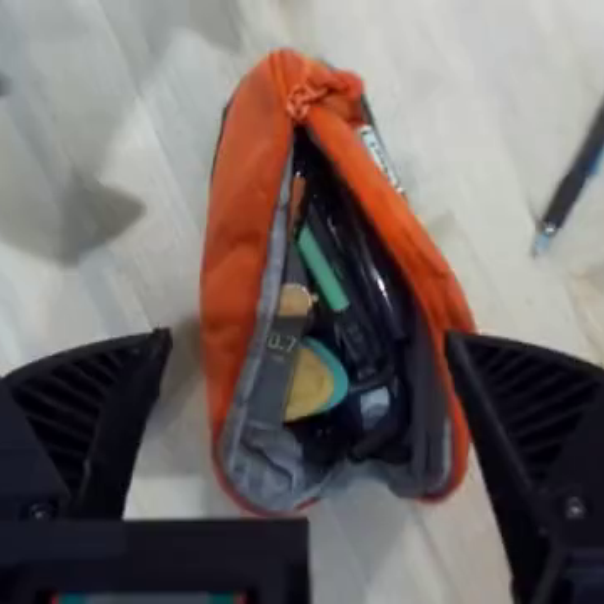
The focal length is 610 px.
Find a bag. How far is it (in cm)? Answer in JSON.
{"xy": [333, 301], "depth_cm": 31.7}
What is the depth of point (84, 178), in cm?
33.8
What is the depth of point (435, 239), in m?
0.355
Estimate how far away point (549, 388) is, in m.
0.145
